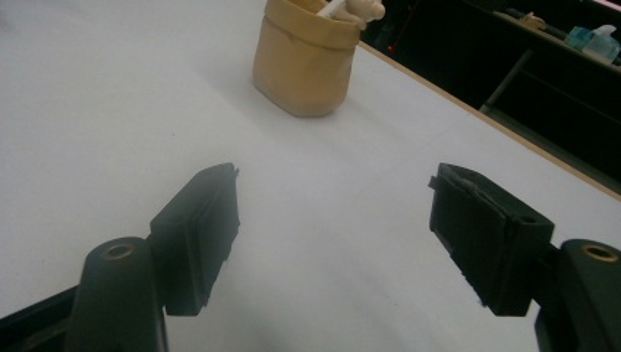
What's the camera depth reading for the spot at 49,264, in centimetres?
12.0 cm
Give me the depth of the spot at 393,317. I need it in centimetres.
15.1 cm
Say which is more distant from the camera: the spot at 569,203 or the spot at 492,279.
the spot at 569,203
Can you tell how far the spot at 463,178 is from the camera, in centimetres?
9.0 cm
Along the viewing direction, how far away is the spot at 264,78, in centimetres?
25.7 cm
